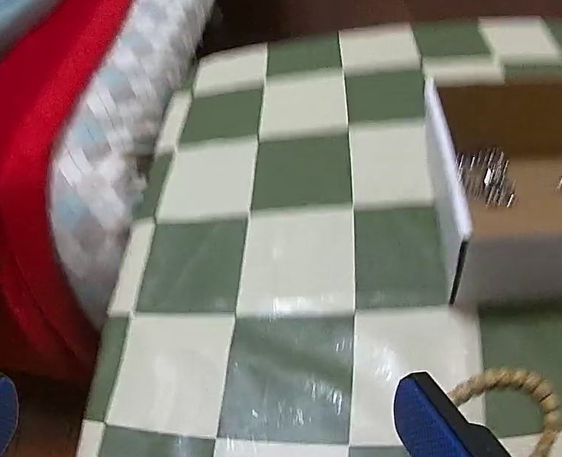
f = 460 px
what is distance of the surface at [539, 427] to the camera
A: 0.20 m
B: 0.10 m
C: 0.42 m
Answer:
A
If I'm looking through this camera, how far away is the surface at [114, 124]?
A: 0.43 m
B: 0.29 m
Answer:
A
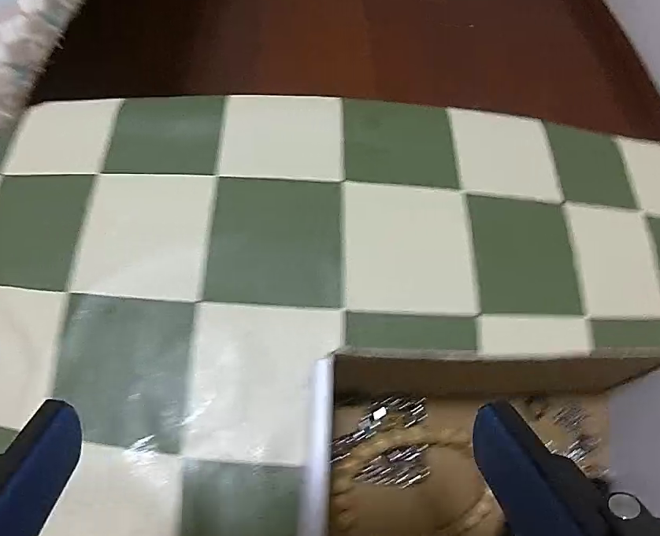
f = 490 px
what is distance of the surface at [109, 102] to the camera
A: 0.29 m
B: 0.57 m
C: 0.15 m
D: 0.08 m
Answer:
A
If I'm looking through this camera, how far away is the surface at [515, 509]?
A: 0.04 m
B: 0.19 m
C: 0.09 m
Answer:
C
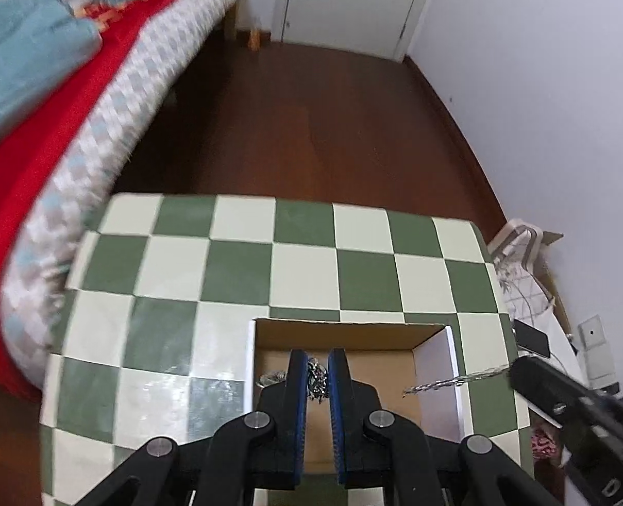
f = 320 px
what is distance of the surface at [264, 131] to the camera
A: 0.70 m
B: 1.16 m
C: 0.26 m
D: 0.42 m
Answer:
B
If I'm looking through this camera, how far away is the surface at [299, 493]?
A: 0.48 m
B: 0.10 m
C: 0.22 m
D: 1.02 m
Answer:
C
